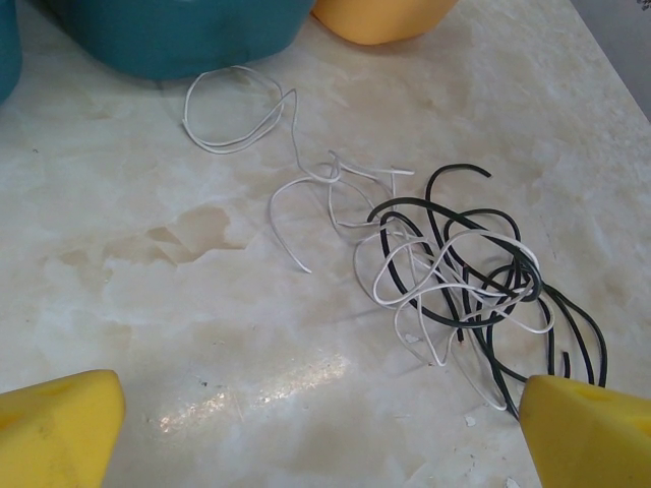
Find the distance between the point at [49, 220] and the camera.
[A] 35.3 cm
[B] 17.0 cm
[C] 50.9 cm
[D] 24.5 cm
B
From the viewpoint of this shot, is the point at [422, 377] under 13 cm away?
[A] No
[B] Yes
A
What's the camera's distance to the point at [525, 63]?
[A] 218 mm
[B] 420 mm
B
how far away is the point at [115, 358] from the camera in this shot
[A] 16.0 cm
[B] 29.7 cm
A
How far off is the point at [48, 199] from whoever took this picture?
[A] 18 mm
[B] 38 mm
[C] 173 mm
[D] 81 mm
C
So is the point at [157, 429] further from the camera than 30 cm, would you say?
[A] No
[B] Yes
A
